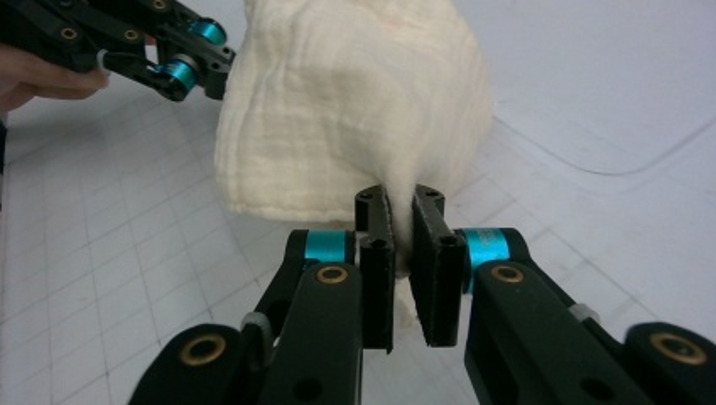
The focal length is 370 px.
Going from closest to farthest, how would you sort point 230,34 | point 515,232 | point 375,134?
point 515,232 < point 375,134 < point 230,34

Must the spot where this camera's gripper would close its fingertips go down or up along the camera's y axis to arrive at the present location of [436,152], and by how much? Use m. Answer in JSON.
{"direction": "up", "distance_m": 0.024}

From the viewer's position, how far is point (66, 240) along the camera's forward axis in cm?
20.4

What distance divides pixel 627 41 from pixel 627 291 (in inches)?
6.46

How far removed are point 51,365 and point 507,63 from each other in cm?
28.4

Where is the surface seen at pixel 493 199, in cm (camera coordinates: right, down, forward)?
(6.3, -0.1, 16.9)

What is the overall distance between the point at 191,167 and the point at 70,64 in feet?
0.245

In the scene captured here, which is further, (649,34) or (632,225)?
(649,34)

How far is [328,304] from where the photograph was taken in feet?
0.202

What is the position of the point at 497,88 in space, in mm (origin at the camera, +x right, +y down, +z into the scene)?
(81, -66, 213)

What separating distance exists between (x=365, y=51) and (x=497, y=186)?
0.319 ft

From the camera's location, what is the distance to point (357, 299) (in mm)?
63

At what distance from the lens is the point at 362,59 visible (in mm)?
107

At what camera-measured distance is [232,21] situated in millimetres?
326

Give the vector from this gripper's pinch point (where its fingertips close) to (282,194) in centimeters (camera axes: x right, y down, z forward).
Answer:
(-3.5, -0.9, 1.8)

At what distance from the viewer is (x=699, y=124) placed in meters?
0.174

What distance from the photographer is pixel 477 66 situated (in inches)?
6.42

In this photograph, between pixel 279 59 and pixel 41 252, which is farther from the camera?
pixel 41 252

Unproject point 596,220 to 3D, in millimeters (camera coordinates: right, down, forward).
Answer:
(102, 8, 155)

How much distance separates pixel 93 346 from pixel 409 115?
170 millimetres

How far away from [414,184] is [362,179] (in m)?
0.020

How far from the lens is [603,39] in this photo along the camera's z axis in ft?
0.727

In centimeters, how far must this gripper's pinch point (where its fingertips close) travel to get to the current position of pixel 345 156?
2.6

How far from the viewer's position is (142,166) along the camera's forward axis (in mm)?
230

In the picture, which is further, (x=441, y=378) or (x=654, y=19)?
(x=654, y=19)

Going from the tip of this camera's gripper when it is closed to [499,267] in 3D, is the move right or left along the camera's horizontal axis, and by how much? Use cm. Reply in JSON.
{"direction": "right", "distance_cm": 1.9}

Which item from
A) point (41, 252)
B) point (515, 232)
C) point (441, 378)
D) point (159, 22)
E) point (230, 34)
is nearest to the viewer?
point (515, 232)
